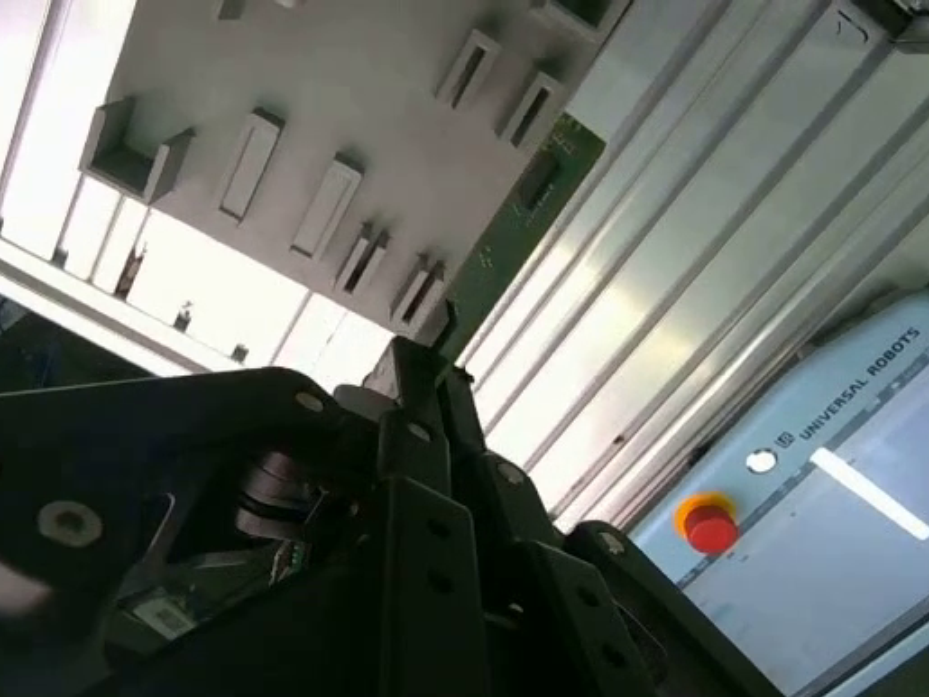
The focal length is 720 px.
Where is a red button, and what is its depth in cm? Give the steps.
Position in the image: (709, 528)
Edges: (692, 511), (729, 548)
Span in pixels = √((729 − 692)² + (548 − 511)²) = 52 px
Physical span ≈ 3.1 cm
Depth = focal length × physical span ÷ span in pixels = 720 × 3.1 ÷ 52 = 42.9 cm
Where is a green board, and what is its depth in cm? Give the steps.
Position in the image: (561, 163)
Edges: (443, 339), (586, 127)
Span in pixels = √((586 − 443)² + (339 − 127)²) = 256 px
Physical span ≈ 5.5 cm
Depth = focal length × physical span ÷ span in pixels = 720 × 5.5 ÷ 256 = 15.5 cm
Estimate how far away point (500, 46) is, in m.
0.32
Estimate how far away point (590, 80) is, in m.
0.36
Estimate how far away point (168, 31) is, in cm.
35.0
